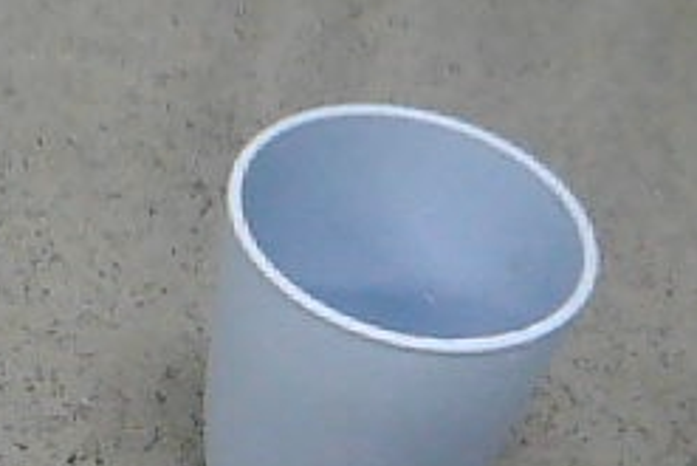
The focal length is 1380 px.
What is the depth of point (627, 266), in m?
0.45
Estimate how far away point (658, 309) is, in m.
0.44
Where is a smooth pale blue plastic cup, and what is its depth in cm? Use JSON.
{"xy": [393, 351], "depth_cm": 25.9}
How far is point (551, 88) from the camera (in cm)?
52.0
